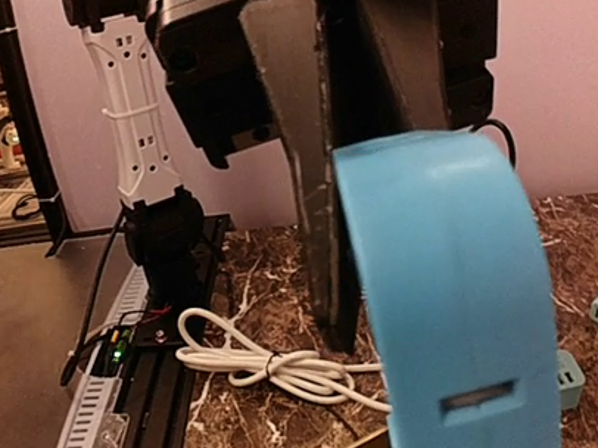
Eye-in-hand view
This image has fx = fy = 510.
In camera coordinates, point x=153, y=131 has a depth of 49.8 cm.
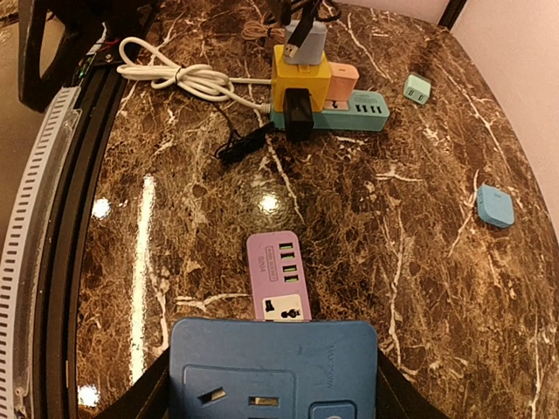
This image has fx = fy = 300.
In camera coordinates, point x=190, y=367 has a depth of 7.4 cm.
